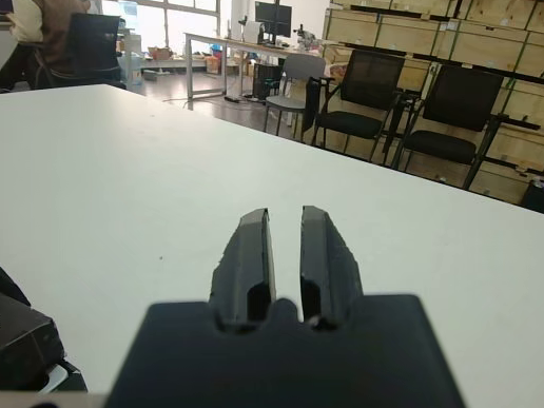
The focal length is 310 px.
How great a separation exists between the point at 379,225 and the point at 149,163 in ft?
1.12

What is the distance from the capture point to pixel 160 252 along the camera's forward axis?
0.987 feet

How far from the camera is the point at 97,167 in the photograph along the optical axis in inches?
17.86

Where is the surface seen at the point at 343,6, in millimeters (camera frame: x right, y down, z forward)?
(674, -1850, 3058)

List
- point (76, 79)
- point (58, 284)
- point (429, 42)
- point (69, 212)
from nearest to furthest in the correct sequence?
point (58, 284) → point (69, 212) → point (76, 79) → point (429, 42)

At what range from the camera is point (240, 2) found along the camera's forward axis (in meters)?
4.86

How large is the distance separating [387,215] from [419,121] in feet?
8.37

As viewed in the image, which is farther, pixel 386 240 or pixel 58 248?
pixel 386 240

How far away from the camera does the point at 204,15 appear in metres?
5.06

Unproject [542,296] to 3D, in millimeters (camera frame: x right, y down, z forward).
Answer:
(279, 95, 298)

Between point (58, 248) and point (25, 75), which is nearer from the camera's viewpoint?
point (58, 248)

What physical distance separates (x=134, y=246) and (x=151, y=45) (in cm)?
535.9

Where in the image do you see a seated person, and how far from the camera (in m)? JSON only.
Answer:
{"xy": [42, 22], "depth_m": 2.002}

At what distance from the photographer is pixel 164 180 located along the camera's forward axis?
439mm

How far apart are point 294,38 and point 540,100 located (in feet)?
10.67

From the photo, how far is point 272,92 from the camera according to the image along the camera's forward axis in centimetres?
444.8

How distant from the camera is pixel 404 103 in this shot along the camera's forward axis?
2.46 m

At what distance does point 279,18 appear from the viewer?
4.38 m
